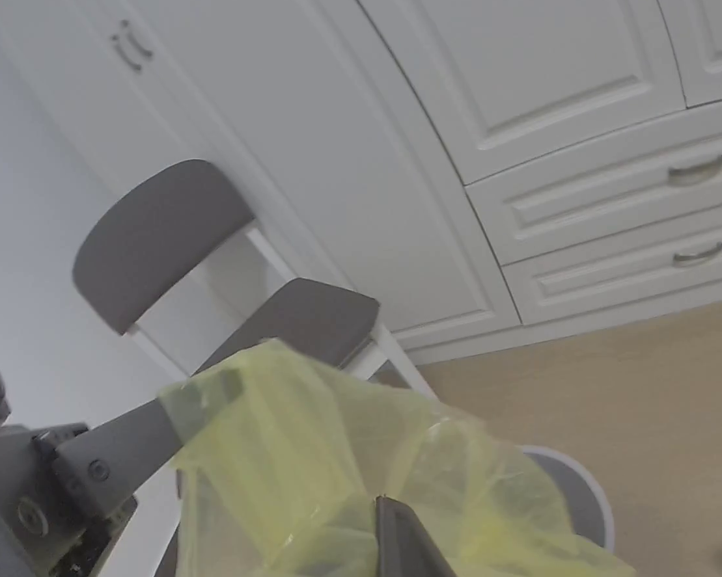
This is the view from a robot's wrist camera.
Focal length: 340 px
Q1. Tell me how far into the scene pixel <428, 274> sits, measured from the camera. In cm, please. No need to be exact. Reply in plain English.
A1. In camera coordinates, pixel <428, 274> has a depth of 73 centimetres.

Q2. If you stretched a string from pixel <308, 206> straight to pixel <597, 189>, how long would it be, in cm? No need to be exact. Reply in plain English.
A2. Going straight from pixel <308, 206> to pixel <597, 189> covers 54 centimetres.

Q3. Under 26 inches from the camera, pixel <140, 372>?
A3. nope

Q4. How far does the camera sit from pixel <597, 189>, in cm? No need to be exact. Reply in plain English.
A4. The distance between the lens and pixel <597, 189> is 49 centimetres.

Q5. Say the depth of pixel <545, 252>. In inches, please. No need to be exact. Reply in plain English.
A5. The estimated depth of pixel <545, 252> from the camera is 24 inches.

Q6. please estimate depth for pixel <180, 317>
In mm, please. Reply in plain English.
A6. Measured from the camera, pixel <180, 317> is 1117 millimetres away.

